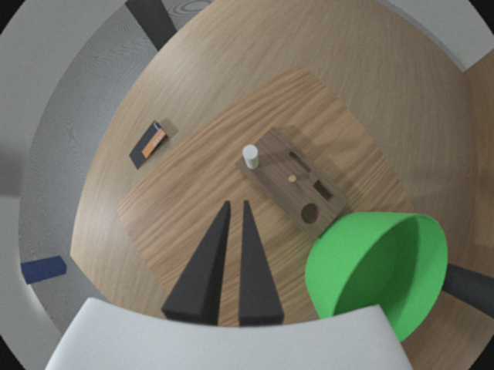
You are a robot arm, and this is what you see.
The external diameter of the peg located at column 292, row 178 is 0.9 cm.
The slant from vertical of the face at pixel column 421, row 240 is 1°.
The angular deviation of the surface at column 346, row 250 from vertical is 0°.
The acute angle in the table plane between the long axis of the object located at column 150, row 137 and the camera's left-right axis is 42°.
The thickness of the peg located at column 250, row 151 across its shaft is 1.8 cm.
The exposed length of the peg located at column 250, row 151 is 6.3 cm.
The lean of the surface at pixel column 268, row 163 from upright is 90°.
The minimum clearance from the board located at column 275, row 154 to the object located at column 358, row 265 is 0.6 cm.
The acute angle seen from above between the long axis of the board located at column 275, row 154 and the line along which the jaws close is 46°.
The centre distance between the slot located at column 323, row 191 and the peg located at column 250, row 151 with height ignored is 11.9 cm.
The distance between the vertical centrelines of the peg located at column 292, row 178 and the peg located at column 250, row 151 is 6.4 cm.
